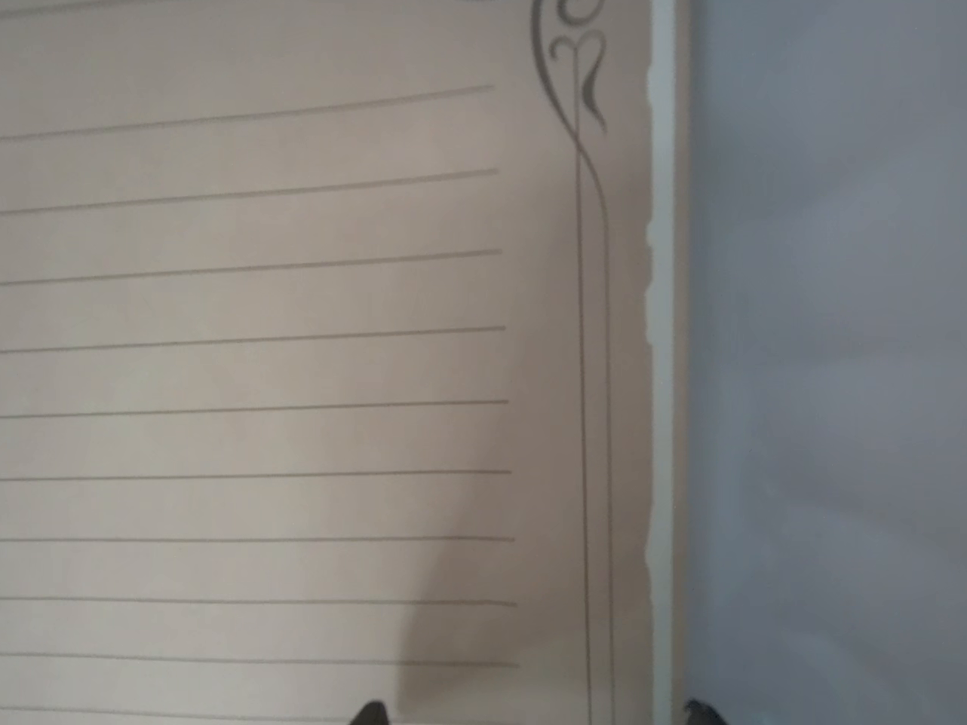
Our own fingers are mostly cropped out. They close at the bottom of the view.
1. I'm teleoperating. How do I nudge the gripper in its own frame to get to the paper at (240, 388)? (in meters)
left 0.055; up 0.053; forward 0.024
